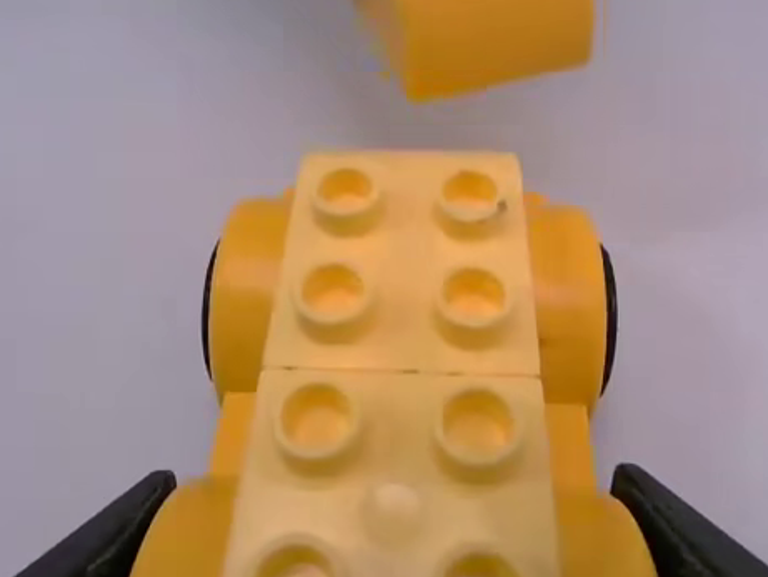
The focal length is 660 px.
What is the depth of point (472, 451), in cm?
6.9
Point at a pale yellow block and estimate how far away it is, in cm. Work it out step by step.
Location: (395, 521)
Opposite edges: (235, 514), (553, 514)
Span in pixels = 553 - 235 = 318 px
Actual span ≈ 3.2 cm
Depth = focal length * actual span / span in pixels = 660 * 3.2 / 318 = 6.6 cm
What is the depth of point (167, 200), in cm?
14.6
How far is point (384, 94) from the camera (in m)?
0.168
